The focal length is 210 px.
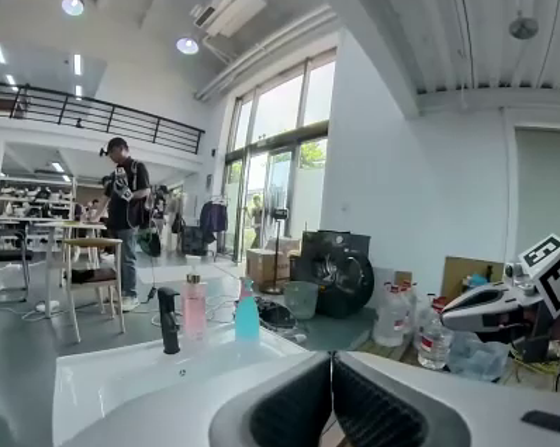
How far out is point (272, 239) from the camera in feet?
12.044

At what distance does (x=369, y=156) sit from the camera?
8.987 ft

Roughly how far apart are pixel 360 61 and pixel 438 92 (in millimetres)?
1546

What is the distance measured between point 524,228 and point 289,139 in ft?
13.633

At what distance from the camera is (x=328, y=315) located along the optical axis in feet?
6.847

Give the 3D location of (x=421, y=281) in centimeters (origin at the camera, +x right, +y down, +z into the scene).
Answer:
(163.2, 67.1, 207.6)

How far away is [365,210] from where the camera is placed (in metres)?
2.716

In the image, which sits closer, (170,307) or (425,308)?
(170,307)

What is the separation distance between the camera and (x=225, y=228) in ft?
17.937

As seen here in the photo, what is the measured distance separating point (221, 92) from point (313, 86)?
3503mm

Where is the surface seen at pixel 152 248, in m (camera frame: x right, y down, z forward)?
(-1.349, 0.232, 2.185)

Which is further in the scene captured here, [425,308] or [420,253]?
[420,253]

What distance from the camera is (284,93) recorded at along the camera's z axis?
484.0cm

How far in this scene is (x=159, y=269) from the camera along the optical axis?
12.361ft

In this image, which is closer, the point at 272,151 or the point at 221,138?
the point at 272,151

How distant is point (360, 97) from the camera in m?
2.914

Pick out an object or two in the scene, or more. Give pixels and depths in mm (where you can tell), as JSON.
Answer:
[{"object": "person", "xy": [123, 208]}, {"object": "spray bottle", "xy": [245, 312], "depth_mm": 674}]

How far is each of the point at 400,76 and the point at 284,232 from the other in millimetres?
3232
